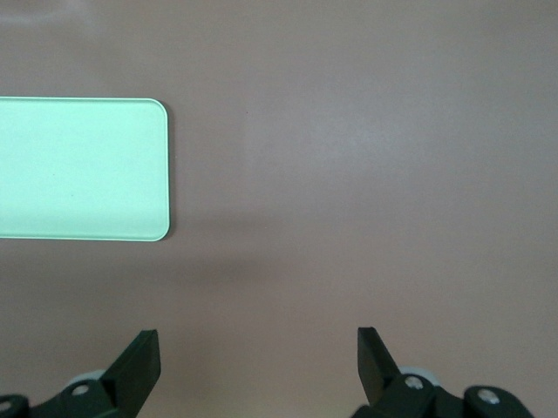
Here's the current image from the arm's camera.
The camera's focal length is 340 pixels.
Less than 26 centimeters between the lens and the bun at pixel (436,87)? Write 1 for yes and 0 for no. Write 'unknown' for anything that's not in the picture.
unknown

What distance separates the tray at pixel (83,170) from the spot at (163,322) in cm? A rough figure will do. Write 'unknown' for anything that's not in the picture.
33 centimeters.

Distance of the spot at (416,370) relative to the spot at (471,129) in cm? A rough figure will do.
47 centimeters.

